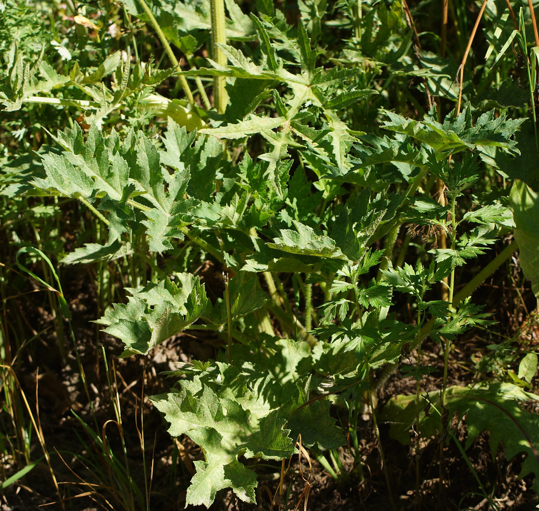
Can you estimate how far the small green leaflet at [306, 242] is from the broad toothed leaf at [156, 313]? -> 20.8 cm
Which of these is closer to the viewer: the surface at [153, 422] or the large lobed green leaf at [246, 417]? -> the large lobed green leaf at [246, 417]
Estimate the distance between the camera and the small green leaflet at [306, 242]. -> 99.1 cm
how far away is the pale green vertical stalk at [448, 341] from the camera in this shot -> 103.9 cm
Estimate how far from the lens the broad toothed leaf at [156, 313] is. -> 99.9 cm
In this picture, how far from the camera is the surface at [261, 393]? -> 106.8 cm
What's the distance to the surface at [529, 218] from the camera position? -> 97.0 cm
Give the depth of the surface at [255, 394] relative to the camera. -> 106.5 cm
